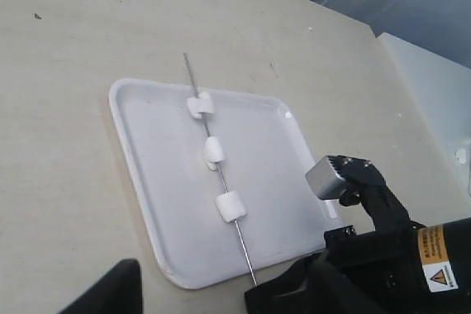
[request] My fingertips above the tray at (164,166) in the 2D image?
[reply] no
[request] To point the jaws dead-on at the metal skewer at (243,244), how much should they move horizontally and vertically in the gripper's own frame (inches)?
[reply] right 0.7 in, down 4.5 in
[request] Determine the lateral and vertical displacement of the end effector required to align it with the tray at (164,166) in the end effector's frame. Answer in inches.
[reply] left 2.0 in, down 1.7 in
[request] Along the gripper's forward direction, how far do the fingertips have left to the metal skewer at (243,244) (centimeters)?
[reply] 22.6 cm
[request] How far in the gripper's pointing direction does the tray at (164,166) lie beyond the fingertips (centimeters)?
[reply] 23.6 cm
